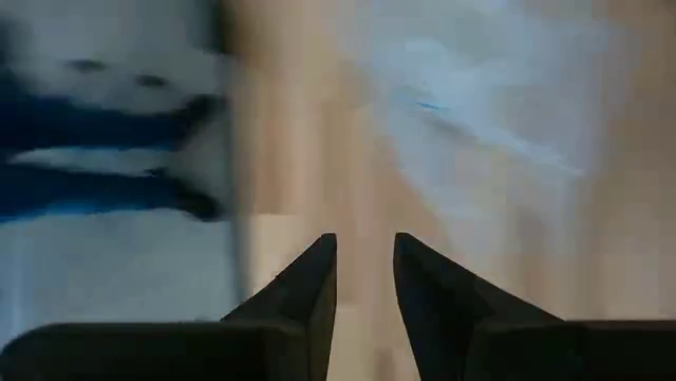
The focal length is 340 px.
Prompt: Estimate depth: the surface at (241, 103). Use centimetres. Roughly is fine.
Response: 38

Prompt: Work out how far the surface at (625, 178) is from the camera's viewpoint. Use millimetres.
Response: 282

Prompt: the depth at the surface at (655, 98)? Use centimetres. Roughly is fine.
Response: 28

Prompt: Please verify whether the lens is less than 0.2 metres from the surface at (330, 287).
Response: yes

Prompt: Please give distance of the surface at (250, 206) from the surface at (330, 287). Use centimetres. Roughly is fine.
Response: 32

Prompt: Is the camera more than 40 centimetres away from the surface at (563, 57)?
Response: no

